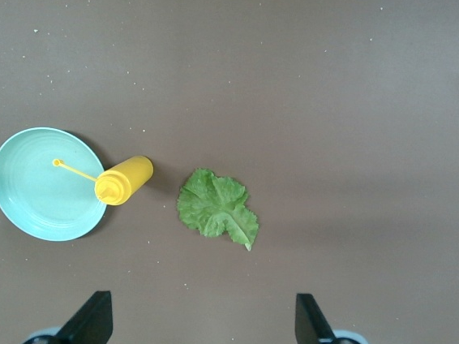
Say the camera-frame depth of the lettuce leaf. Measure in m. About 0.550 m.
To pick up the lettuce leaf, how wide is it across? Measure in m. About 0.149 m.
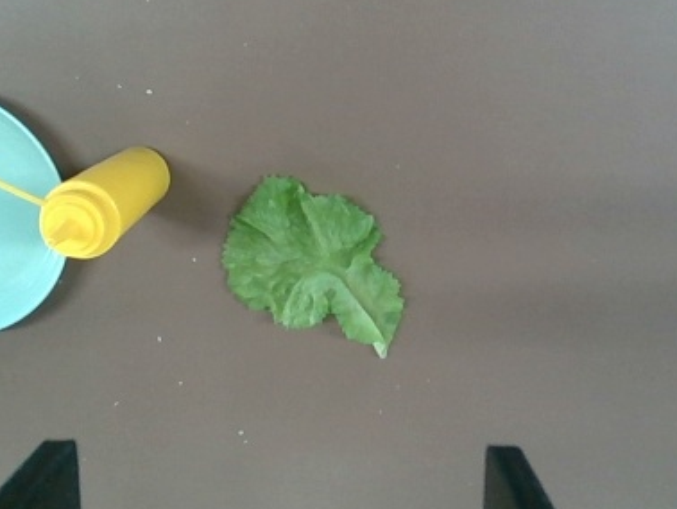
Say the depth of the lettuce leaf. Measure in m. About 0.547 m.
